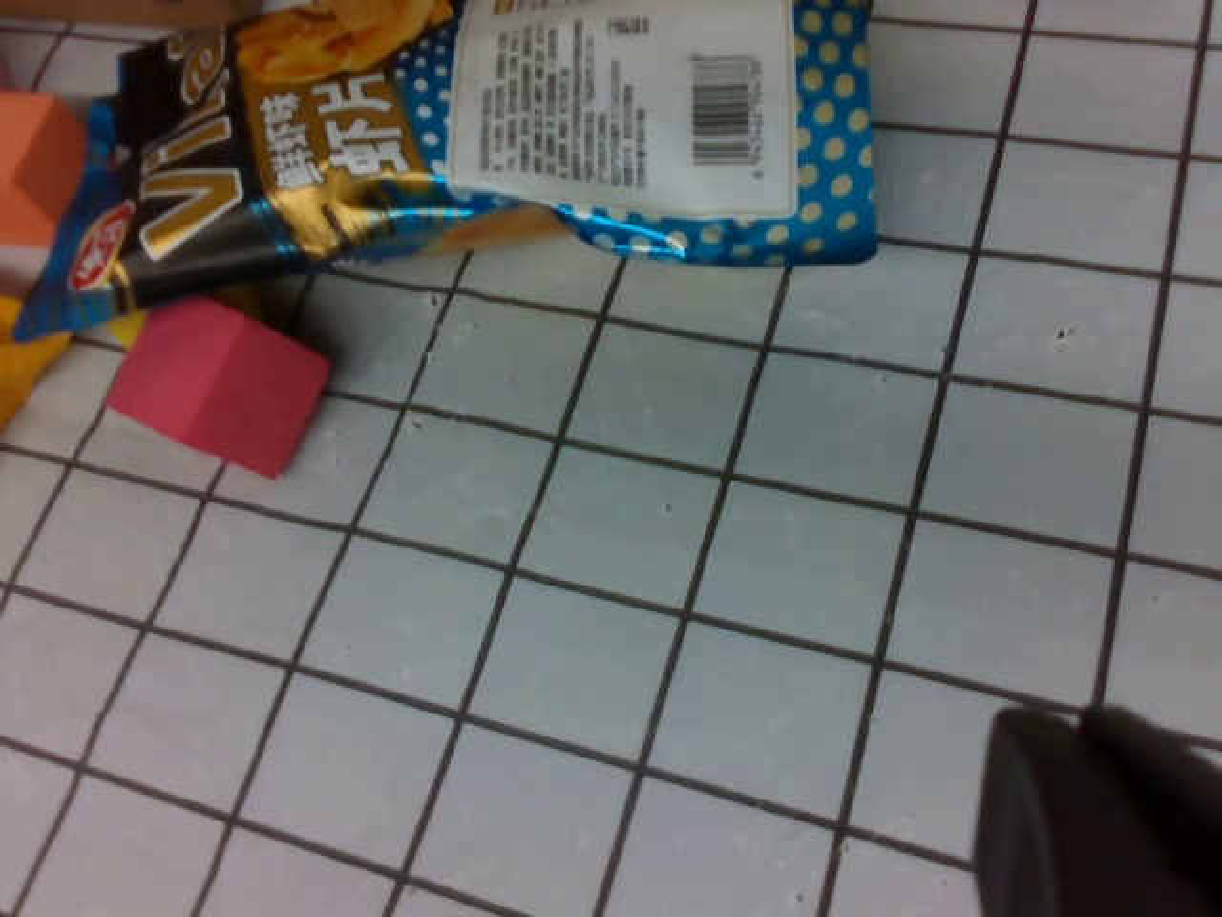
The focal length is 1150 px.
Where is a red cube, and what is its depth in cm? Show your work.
Pixel: (216, 381)
Opposite edges: (191, 446), (250, 318)
Span in pixels = sqrt((250 - 191)^2 + (446 - 318)^2) = 141 px
Real span: about 3.5 cm
Distance from the camera = focal length * real span / span in pixels = 1150 * 3.5 / 141 = 28.5 cm
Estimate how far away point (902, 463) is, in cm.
29.1
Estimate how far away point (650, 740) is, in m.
0.274
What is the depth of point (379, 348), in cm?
33.4
